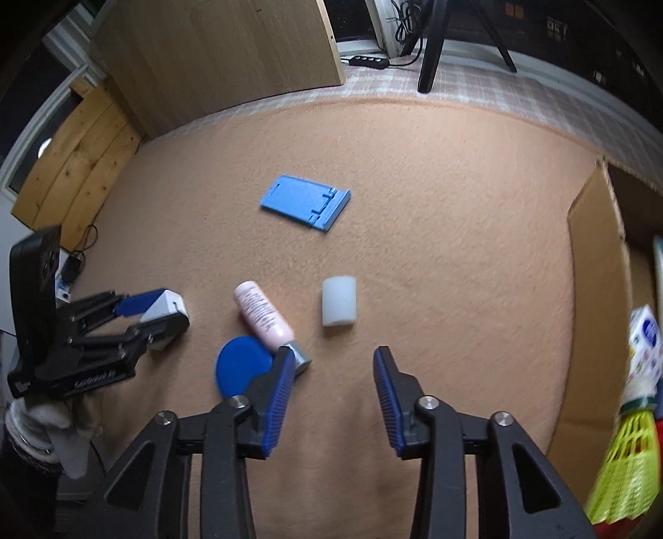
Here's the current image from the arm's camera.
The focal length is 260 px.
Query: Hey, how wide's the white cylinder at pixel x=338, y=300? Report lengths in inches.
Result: 0.8in
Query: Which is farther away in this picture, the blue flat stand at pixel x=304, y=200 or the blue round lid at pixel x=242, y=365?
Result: the blue flat stand
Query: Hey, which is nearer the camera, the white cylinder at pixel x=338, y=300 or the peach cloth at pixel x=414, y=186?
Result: the white cylinder
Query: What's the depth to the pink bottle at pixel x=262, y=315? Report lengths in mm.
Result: 159mm
